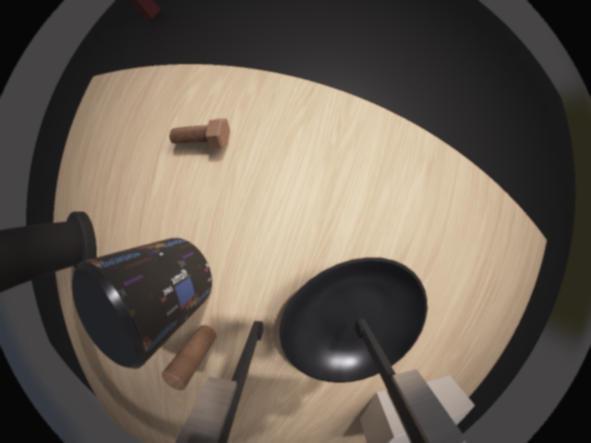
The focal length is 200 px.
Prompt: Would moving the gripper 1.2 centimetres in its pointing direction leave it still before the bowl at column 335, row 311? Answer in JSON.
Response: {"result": true}

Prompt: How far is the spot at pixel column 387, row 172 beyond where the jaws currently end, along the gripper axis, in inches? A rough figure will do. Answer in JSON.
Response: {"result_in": 1}

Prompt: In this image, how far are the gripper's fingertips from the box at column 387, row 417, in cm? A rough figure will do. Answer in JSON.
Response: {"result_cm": 18}

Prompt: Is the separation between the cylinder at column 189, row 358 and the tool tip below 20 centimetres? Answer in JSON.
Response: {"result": true}

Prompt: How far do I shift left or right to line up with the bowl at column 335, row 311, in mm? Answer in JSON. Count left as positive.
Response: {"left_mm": -26}

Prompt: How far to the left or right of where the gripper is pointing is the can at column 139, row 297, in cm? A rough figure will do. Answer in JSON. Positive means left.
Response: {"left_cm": 9}

